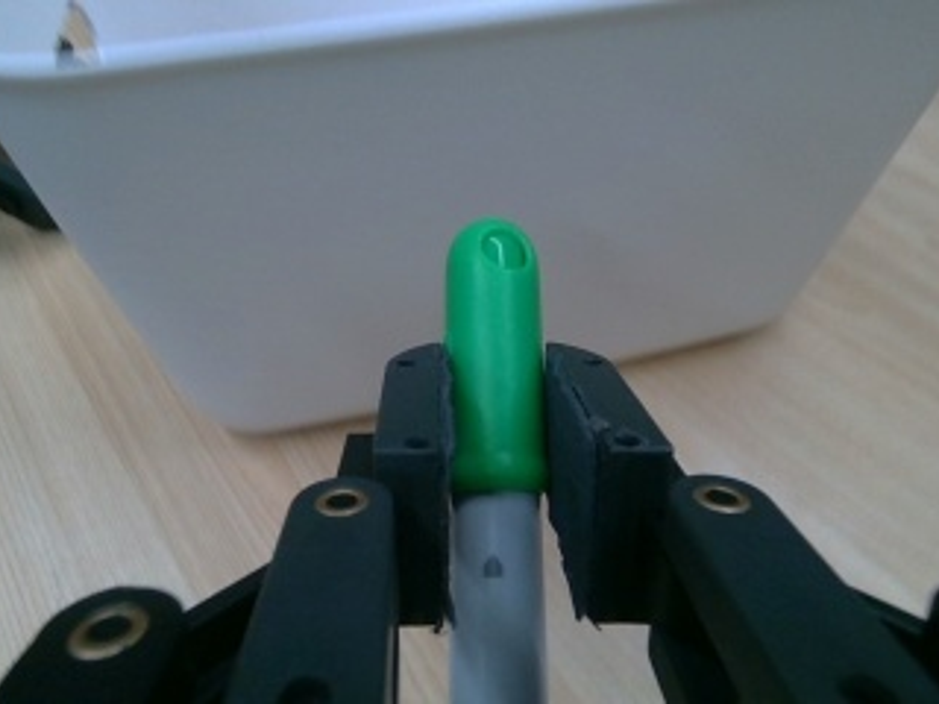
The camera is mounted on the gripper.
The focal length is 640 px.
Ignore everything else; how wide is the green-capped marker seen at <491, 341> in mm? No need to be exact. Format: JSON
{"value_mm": 15}
